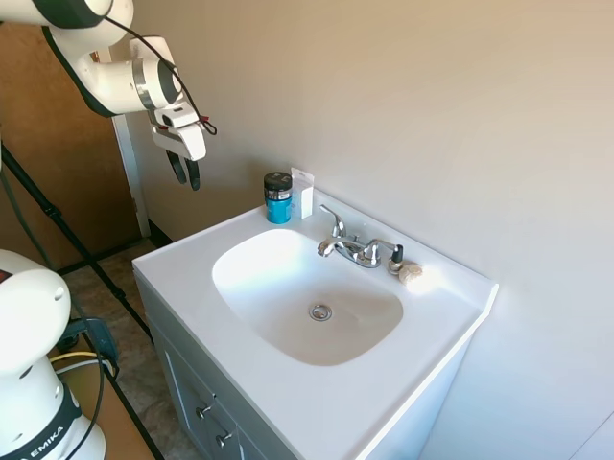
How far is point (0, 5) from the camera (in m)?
0.340
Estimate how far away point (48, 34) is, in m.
0.541
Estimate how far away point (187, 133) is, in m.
0.816
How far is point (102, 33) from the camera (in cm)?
51.4
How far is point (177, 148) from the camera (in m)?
0.871
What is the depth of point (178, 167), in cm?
95.7
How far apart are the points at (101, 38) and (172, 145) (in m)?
0.370
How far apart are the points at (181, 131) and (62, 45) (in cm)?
28.2
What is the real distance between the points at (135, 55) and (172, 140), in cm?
19.0
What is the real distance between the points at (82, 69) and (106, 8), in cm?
30.3
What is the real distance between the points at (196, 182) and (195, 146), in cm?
12.6
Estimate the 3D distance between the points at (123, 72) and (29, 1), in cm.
38.7
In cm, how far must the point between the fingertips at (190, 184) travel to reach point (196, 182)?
4.1
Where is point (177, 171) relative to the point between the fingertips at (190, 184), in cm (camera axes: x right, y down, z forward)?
-3.0, -3.4, -0.8
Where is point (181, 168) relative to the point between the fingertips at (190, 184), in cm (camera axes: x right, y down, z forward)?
-2.1, -4.2, -0.4
